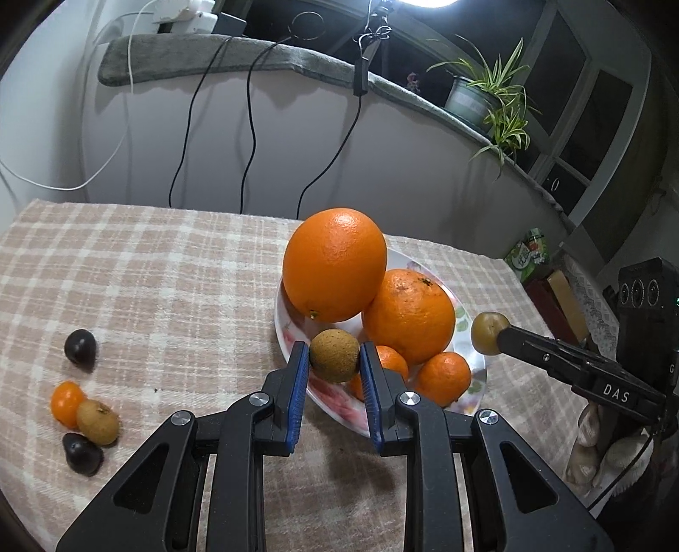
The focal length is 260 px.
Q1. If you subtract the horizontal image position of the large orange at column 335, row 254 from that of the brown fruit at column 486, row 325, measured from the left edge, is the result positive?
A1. Yes

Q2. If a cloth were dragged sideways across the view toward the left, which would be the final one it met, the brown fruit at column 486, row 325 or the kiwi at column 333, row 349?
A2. The kiwi

